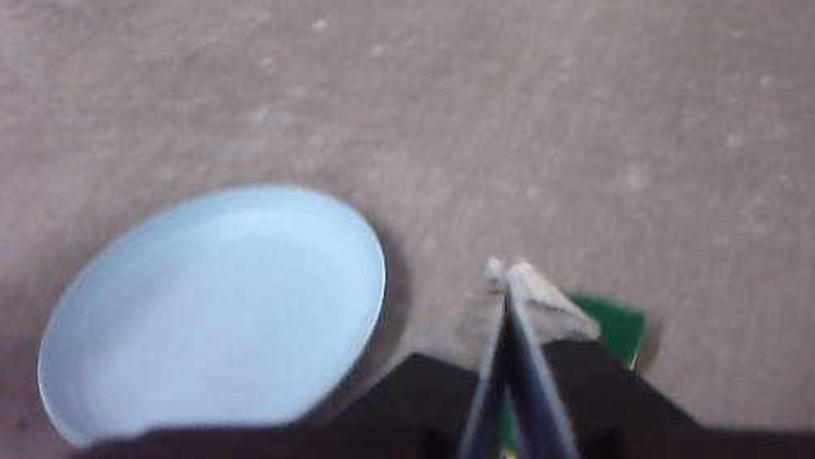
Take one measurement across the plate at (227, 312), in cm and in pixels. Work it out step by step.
Actual size ≈ 19.7 cm
Edge pixels: (46, 329), (383, 291)
Apparent size = √((383 − 46)² + (329 − 291)²) = 339 px
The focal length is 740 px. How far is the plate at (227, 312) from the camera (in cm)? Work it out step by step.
Depth = focal length × actual size ÷ apparent size = 740 × 19.7 ÷ 339 = 43.0 cm
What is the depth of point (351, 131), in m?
0.604
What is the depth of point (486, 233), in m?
0.507
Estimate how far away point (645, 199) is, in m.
0.521
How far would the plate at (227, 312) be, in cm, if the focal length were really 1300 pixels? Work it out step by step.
Depth = focal length × actual size ÷ apparent size = 1300 × 19.7 ÷ 339 = 75.5 cm
